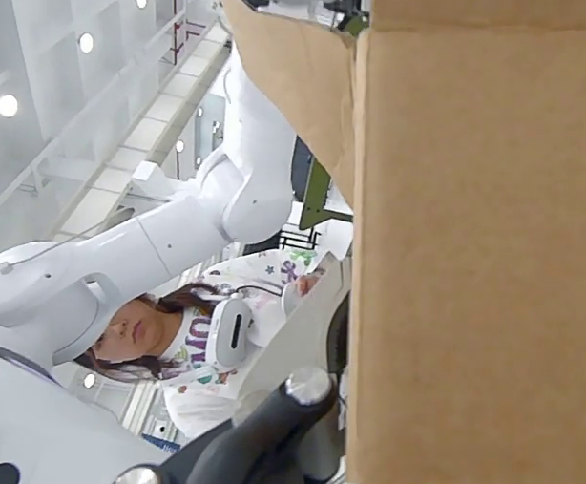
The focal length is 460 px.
Question: I want to know how far the point at (384, 283) is from the camera. [millimetres] A rough figure will do.
Answer: 65mm

Question: Is distance camera to the point at (118, 31) smaller than 4300mm? Reply YES or NO.
Answer: NO

Question: What depth would a depth sensor at the camera report for the point at (93, 82) (millimetres)? A rough figure will do.
Answer: 6344mm

Question: So how far away from us is the point at (569, 476) in this picture (millimetres)? A rough figure will do.
Answer: 48mm

